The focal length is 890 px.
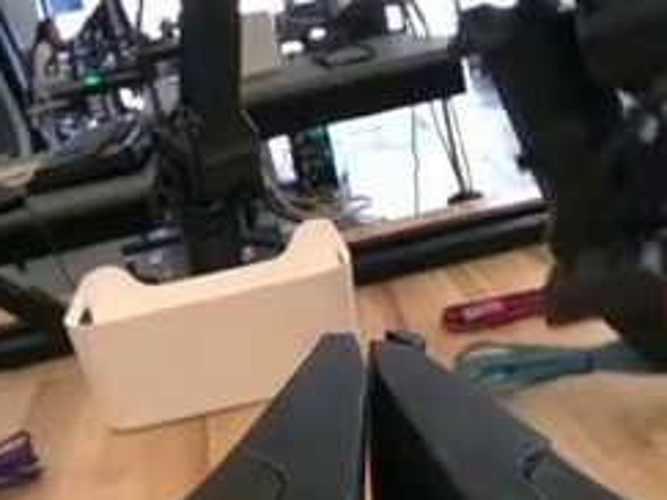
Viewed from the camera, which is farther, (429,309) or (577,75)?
(429,309)

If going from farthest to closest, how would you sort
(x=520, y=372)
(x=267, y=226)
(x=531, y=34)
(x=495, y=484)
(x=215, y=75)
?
(x=267, y=226) > (x=215, y=75) > (x=520, y=372) > (x=531, y=34) > (x=495, y=484)

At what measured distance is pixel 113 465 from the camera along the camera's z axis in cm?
55.2

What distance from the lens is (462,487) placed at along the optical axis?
6.9cm

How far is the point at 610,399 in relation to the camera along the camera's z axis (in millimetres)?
517

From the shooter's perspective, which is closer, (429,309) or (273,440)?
(273,440)

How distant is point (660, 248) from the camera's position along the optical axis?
45.3cm

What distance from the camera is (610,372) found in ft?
1.689

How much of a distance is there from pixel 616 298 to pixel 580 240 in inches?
1.39

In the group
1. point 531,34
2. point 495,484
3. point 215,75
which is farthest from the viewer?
point 215,75

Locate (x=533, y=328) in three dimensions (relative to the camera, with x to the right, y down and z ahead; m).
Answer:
(0.138, 0.054, 0.629)

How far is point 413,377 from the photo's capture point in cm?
9.1

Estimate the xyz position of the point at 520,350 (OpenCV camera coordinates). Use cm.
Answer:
(11.1, 5.9, 54.1)

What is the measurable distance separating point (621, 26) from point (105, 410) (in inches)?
15.69

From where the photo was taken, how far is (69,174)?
1.136m

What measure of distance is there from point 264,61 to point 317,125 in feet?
0.729

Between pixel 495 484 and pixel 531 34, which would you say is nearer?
pixel 495 484

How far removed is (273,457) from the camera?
0.236ft

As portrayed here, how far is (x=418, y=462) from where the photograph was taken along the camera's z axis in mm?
79

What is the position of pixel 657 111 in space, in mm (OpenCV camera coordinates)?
(156, -67, 435)

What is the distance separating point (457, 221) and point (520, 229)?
6.6cm

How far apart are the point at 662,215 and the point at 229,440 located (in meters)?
0.286

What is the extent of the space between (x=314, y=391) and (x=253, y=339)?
508mm
